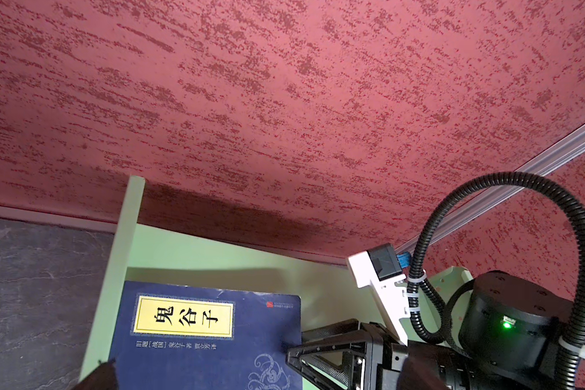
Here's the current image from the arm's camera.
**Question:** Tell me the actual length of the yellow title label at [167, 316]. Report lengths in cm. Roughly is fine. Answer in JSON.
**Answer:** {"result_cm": 9}

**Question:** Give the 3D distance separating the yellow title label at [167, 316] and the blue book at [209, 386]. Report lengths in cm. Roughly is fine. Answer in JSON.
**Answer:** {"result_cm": 7}

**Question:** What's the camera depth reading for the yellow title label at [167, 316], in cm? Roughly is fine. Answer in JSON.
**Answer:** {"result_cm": 27}

